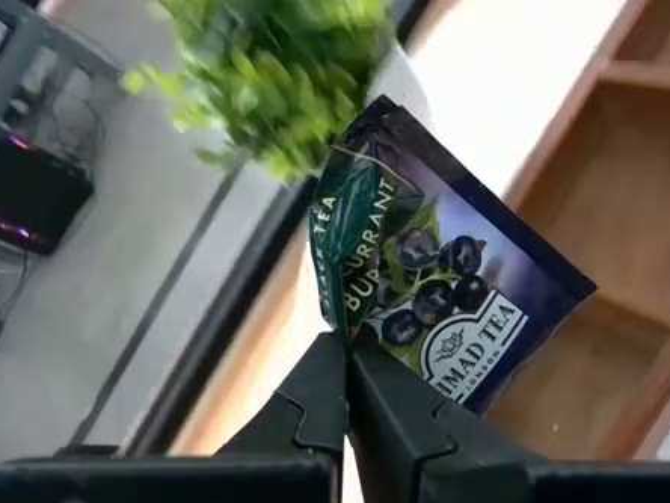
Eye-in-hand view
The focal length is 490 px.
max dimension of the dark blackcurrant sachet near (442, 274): 6.1 centimetres
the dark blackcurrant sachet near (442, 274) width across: 4.0 centimetres
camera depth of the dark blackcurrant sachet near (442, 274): 10.7 centimetres
